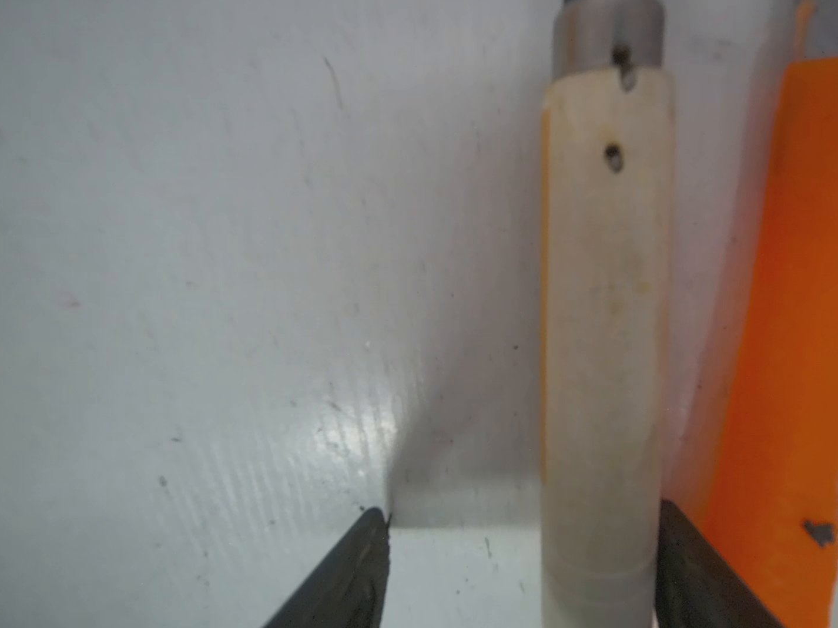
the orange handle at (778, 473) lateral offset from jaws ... 2.0 in right
